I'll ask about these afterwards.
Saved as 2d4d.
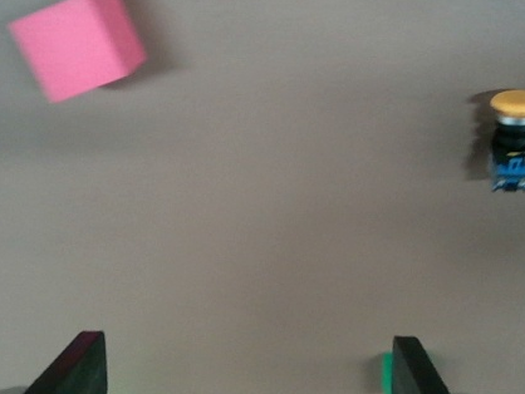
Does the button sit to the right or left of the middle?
right
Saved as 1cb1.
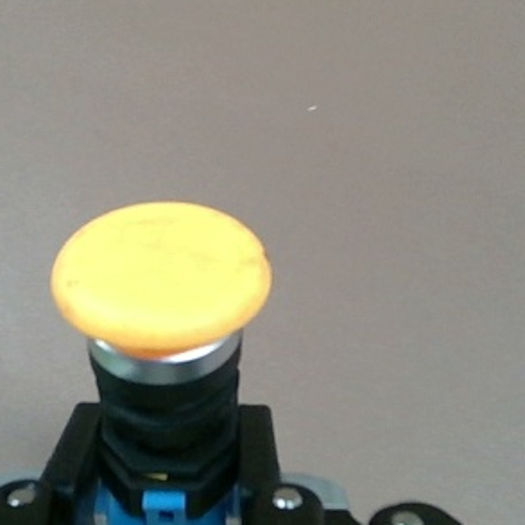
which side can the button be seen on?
left
